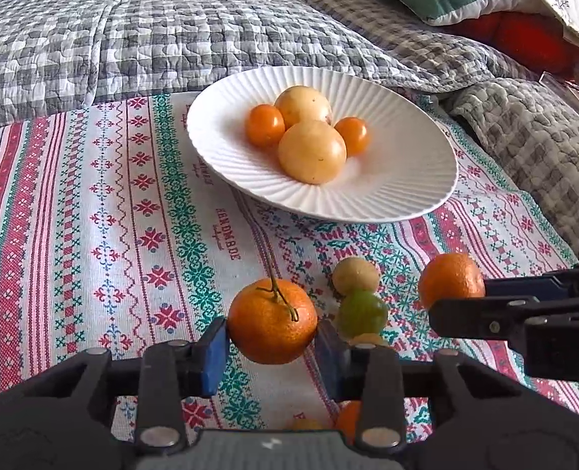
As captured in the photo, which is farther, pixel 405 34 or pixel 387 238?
pixel 405 34

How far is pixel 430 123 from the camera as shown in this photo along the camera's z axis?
12.15 inches

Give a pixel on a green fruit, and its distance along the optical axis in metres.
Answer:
[362,313], 0.197 metres

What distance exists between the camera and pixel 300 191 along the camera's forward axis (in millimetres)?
252

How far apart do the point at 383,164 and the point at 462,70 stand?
0.236 metres

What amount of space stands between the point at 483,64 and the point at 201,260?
0.454m

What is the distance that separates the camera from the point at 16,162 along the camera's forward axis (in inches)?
10.05

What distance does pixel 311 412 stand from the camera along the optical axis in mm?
174

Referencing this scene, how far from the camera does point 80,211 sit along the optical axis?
0.227m

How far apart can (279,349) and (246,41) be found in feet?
1.088

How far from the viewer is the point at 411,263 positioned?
246 millimetres

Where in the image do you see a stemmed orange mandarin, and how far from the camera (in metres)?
(273, 321), 0.140 metres

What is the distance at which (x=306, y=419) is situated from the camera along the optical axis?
0.172 m

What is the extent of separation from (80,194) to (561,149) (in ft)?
1.509

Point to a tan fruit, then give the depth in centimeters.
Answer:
(356, 275), 21.4 centimeters

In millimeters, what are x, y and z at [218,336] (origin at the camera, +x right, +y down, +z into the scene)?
(-25, 36, 126)

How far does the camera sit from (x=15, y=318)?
0.168 metres

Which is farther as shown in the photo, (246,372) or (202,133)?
(202,133)

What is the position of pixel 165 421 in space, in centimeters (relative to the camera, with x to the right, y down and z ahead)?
(-2.4, 3.7, 6.4)

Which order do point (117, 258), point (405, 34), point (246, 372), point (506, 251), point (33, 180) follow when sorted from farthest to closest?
point (405, 34) > point (506, 251) > point (33, 180) > point (117, 258) > point (246, 372)
